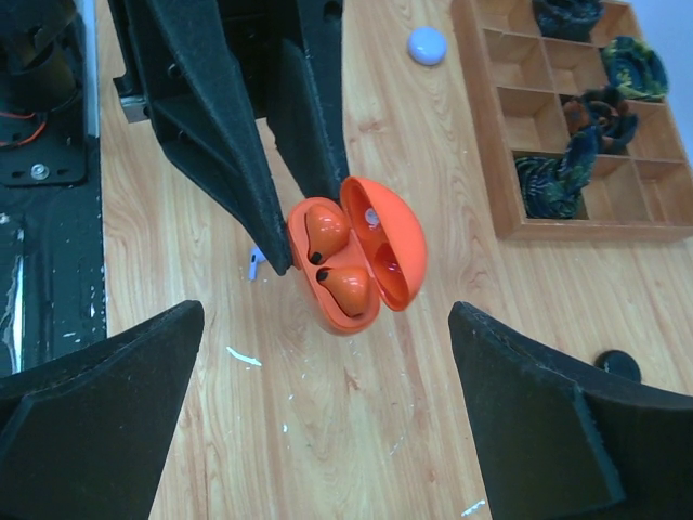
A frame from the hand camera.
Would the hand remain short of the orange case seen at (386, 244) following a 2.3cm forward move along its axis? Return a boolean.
false
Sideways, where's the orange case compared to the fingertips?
right by 2.0cm
